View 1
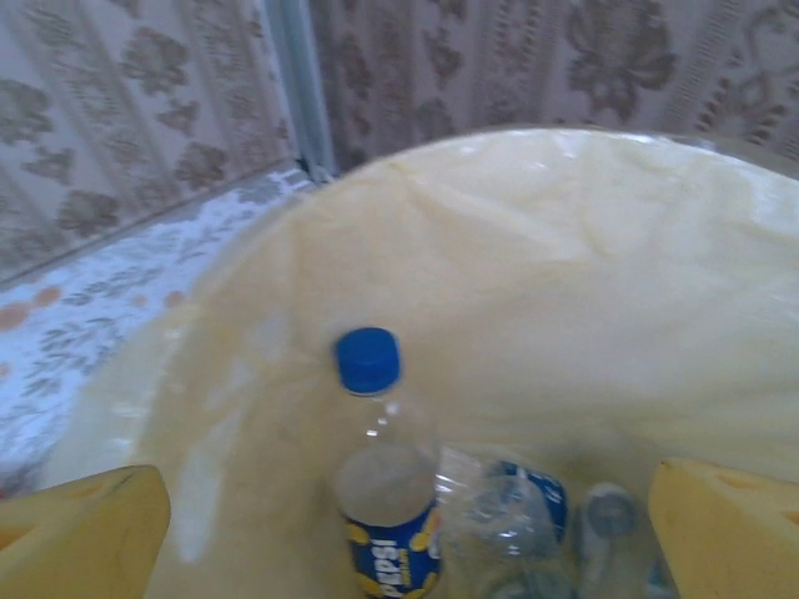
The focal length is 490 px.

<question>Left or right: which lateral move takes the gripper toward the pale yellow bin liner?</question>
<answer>right</answer>
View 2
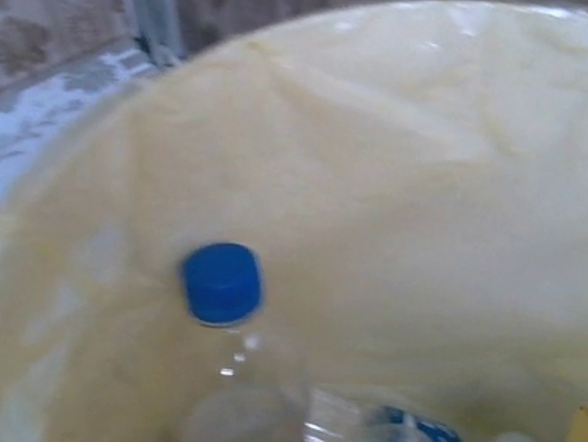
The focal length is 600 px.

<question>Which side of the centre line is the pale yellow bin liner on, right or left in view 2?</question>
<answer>right</answer>
